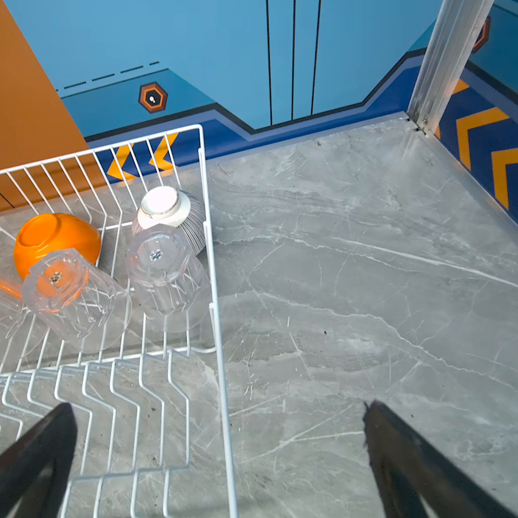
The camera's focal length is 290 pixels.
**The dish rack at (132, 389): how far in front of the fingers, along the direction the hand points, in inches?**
The fingertips would draw level with the dish rack at (132, 389) after a forward move of 6.5in.

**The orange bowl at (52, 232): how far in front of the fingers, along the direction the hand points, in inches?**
The fingertips would draw level with the orange bowl at (52, 232) after a forward move of 11.1in.

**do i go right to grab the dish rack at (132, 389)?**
no

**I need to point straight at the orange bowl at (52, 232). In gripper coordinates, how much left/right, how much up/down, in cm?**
In the tool frame, pointing the fingers straight at the orange bowl at (52, 232) calls for a shift of 20.9cm to the left and 6.0cm down.

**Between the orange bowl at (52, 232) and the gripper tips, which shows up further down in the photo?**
The gripper tips are further down in the photo.

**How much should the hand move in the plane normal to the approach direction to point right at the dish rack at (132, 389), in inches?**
The in-plane displacement from the gripper axis to the dish rack at (132, 389) amounts to 3.7in to the left and 7.4in down.

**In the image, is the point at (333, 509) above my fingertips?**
No.

